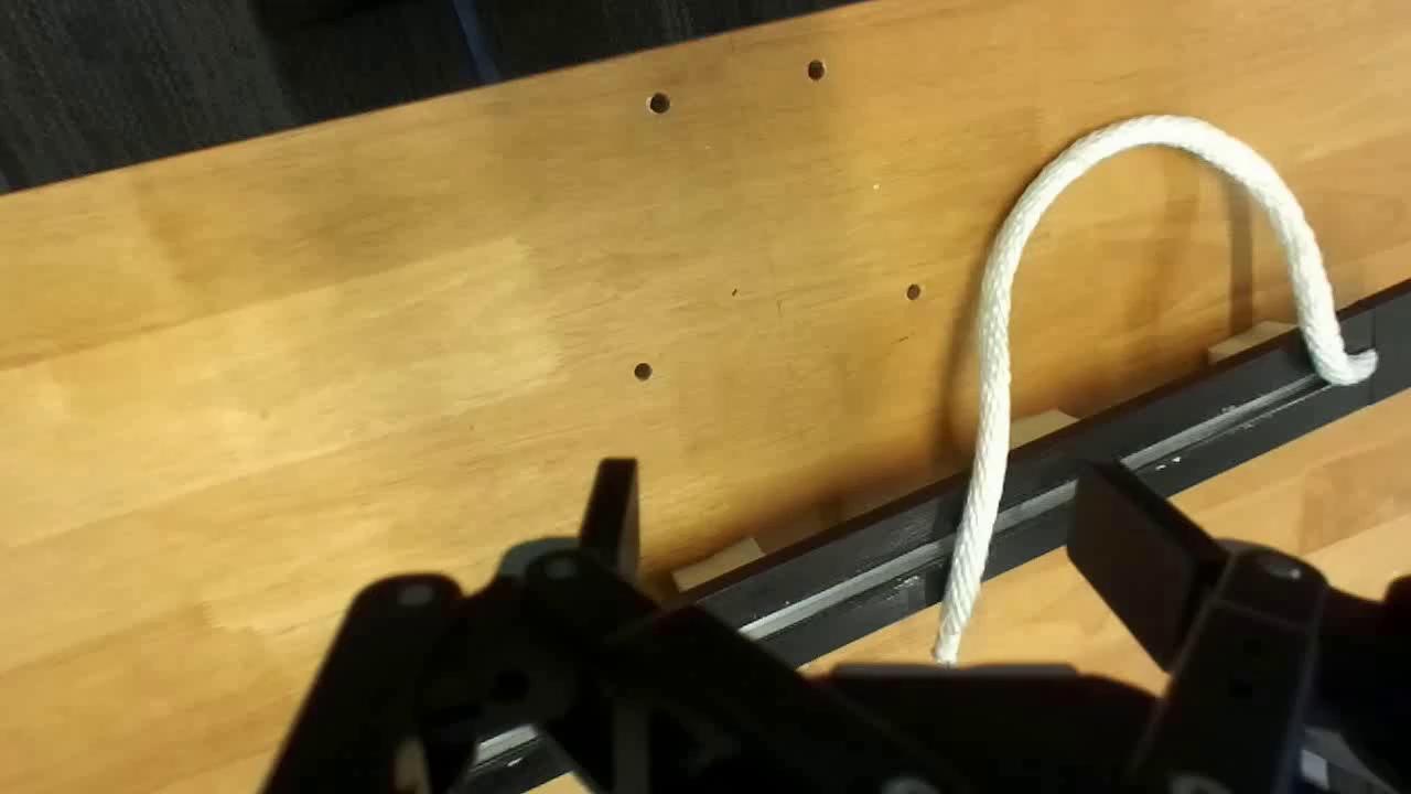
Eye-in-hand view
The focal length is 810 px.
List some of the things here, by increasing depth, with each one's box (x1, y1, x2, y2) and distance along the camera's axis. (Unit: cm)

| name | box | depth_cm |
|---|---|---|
| black metal rail | [467, 281, 1411, 792] | 43.9 |
| white rope | [934, 116, 1377, 664] | 46.4 |
| small wooden block | [671, 537, 763, 591] | 47.4 |
| small wooden block | [1010, 409, 1077, 449] | 49.4 |
| small wooden block | [1207, 321, 1295, 364] | 52.1 |

